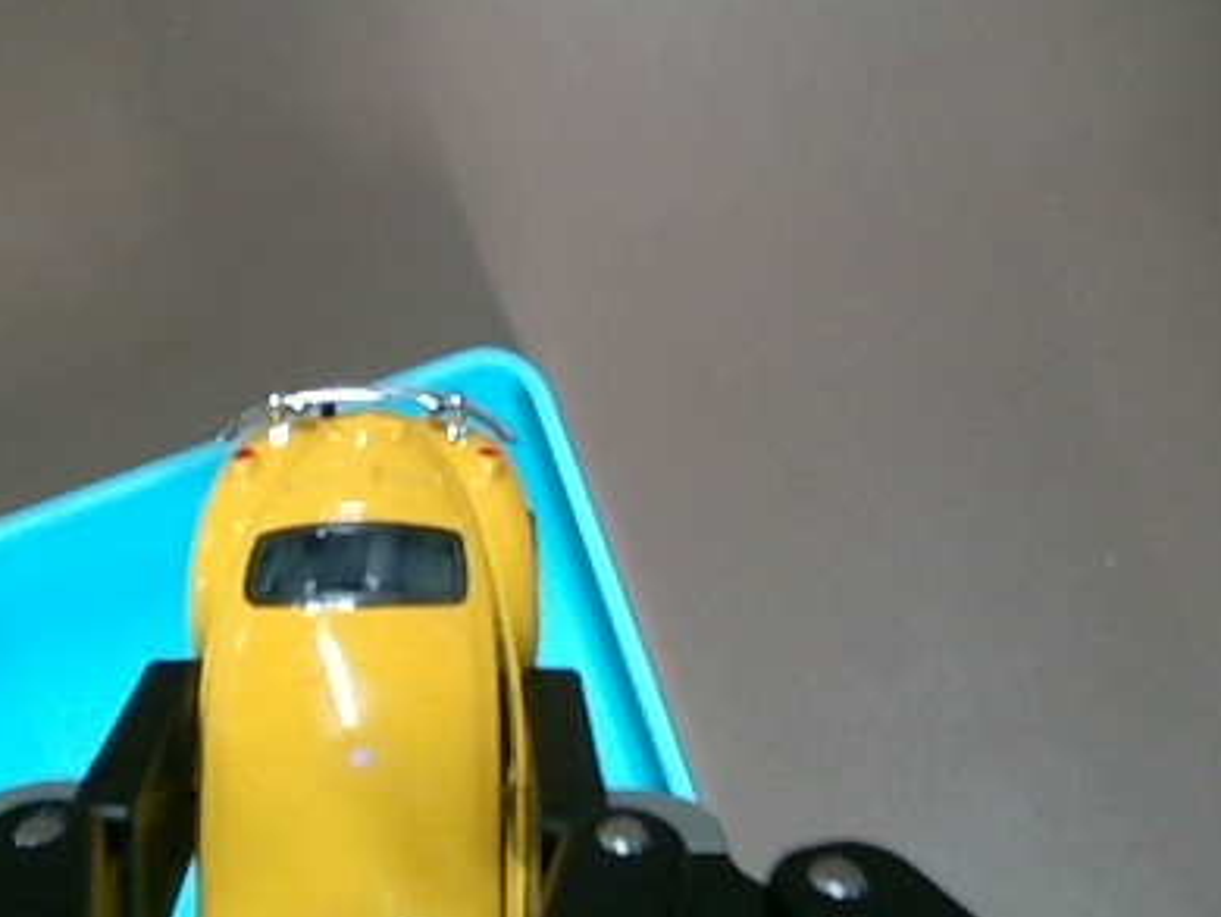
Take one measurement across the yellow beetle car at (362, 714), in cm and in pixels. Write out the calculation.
Real span ≈ 3.6 cm
Edge pixels: (202, 715), (525, 713)
Span in the image = sqrt((525 - 202)^2 + (715 - 713)^2) = 323 px
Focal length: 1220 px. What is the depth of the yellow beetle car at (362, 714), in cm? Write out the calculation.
Depth = focal length * real span / span in the image = 1220 * 3.6 / 323 = 13.6 cm
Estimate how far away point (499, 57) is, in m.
0.371
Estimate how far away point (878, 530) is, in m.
0.349
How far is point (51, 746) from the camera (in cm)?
38.4
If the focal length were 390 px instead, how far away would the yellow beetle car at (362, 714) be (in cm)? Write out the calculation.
Depth = focal length * real span / span in the image = 390 * 3.6 / 323 = 4.3 cm
